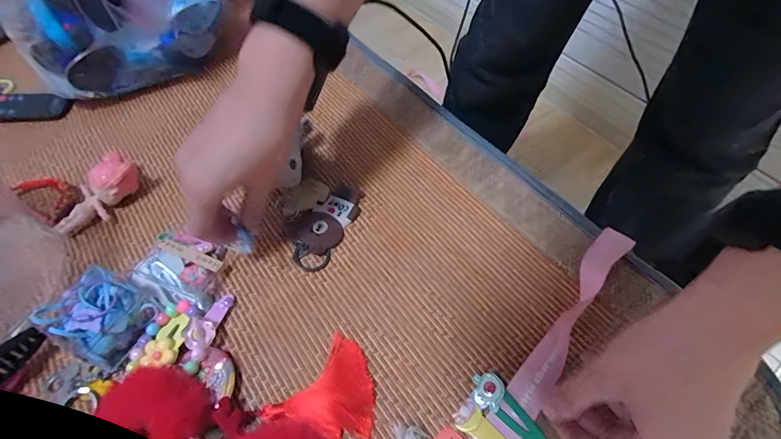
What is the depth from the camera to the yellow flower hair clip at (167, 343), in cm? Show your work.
Opposite edges: (181, 314), (159, 366)
Actual size parallel to the image plane ≈ 4.2 cm
Size in pixels = √((181 − 159)² + (366 − 314)²) = 56 px
Focal length ≈ 390 px
Distance from the camera = focal length × actual size / size in pixels = 390 × 4.2 / 56 = 29.2 cm
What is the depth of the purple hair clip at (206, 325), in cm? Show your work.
Opposite edges: (226, 294), (194, 349)
Actual size parallel to the image plane ≈ 4.9 cm
Size in pixels = √((226 − 194)² + (349 − 294)²) = 64 px
Distance from the camera = focal length × actual size / size in pixels = 390 × 4.9 / 64 = 29.9 cm
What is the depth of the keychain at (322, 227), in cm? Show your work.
Opposite edges: (293, 244), (363, 195)
Actual size parallel to the image plane ≈ 7.6 cm
Size in pixels = √((363 − 293)² + (244 − 195)²) = 85 px
Distance from the camera = focal length × actual size / size in pixels = 390 × 7.6 / 85 = 34.9 cm
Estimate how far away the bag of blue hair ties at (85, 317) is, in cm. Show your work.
Opposite edges: (37, 309), (117, 366)
Actual size parallel to the image plane ≈ 7.2 cm
Size in pixels = √((117 − 37)² + (366 − 309)²) = 98 px
Distance from the camera = focal length × actual size / size in pixels = 390 × 7.2 / 98 = 28.7 cm
